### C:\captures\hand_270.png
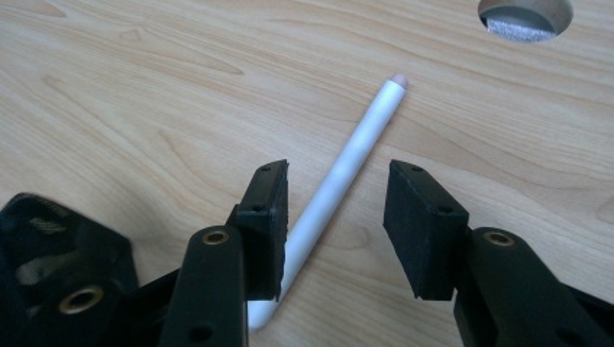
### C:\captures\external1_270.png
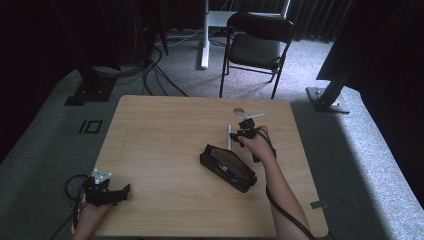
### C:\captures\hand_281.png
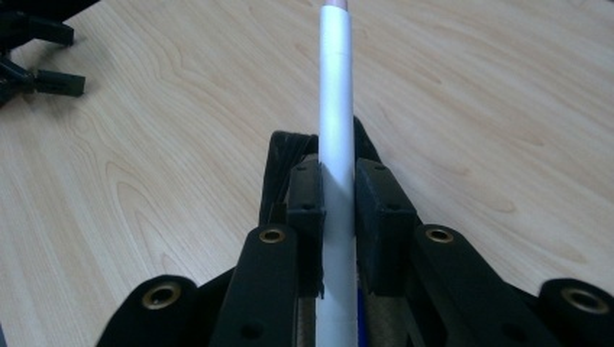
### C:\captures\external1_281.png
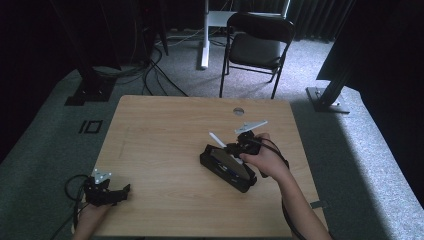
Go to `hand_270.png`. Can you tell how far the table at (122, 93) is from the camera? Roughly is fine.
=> 21 centimeters
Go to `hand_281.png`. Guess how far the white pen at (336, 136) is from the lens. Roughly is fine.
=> 10 centimeters
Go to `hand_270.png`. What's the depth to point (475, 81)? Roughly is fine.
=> 17 centimeters
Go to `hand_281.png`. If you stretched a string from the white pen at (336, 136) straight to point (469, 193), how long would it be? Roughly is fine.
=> 19 centimeters
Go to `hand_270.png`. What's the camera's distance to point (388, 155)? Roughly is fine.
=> 16 centimeters
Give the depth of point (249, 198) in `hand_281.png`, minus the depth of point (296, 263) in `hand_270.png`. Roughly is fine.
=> 12 centimeters
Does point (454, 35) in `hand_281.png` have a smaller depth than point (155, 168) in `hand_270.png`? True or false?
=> false
